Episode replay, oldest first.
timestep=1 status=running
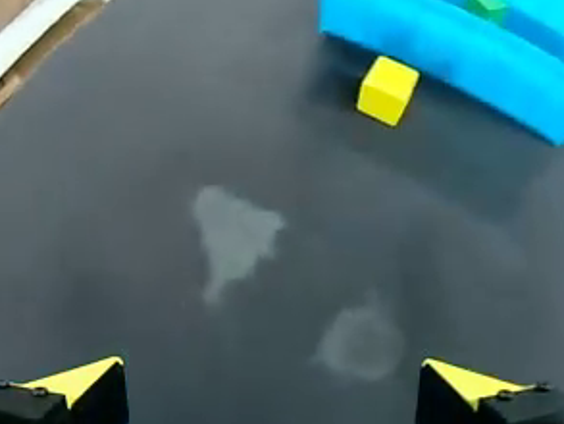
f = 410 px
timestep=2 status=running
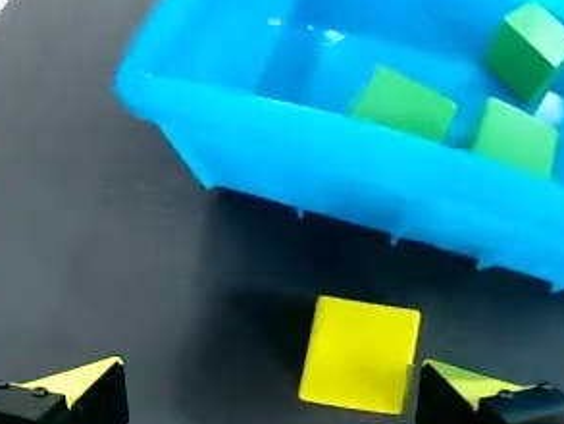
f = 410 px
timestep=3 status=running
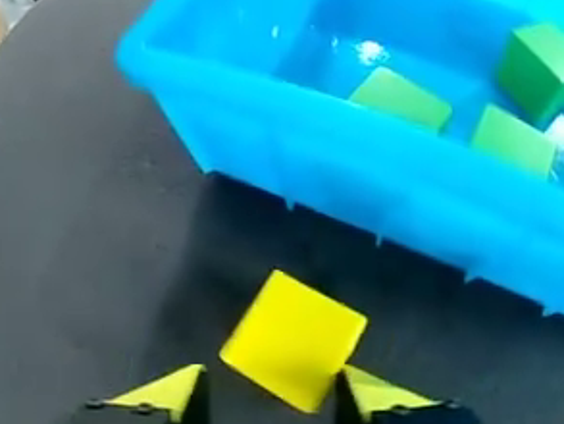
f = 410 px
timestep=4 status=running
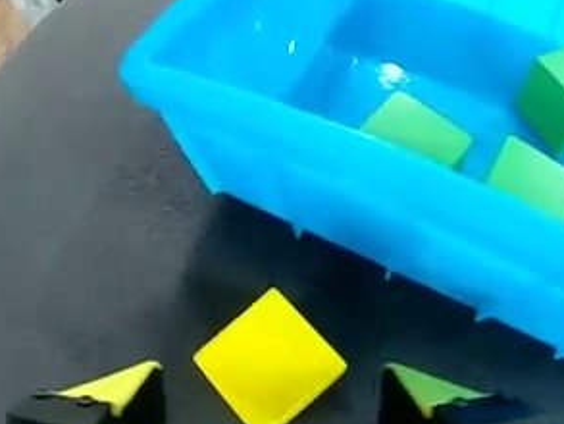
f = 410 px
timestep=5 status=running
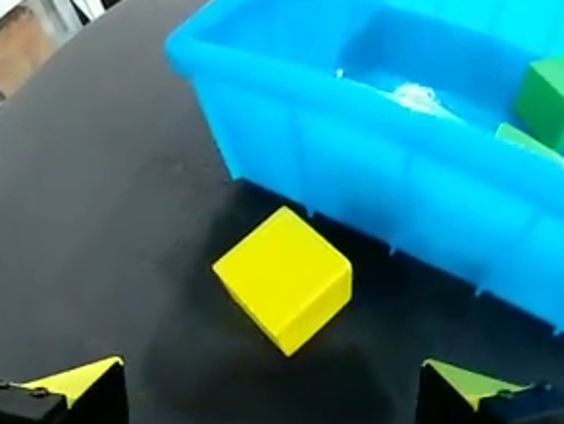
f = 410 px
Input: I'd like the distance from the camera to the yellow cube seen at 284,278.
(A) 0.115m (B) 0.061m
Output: A
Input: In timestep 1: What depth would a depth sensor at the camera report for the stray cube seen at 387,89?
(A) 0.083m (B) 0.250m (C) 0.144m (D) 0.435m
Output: B
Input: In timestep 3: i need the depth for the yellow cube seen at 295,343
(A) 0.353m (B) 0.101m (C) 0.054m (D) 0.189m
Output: B
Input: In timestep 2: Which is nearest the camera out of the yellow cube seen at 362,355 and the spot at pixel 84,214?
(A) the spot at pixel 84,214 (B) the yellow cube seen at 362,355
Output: B
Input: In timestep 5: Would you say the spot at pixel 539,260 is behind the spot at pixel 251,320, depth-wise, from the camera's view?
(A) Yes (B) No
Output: B
